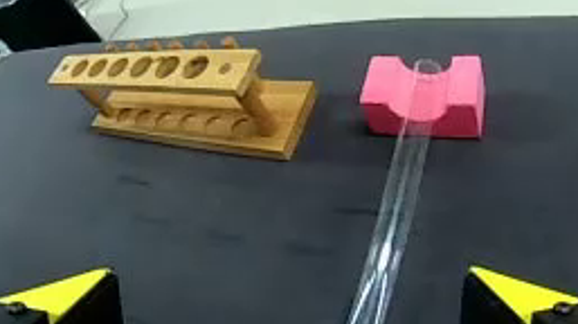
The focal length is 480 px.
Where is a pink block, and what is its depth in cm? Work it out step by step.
Location: (450, 104)
Edge pixels: (360, 97), (484, 97)
Size in pixels = 484 − 360 = 124 px
Physical size ≈ 8.2 cm
Distance from the camera = focal length × physical size ÷ size in pixels = 480 × 8.2 ÷ 124 = 31.7 cm
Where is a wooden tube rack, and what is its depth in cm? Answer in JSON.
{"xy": [181, 109], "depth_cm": 42.6}
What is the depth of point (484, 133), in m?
0.31
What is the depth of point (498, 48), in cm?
35.0
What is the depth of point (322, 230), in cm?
30.9
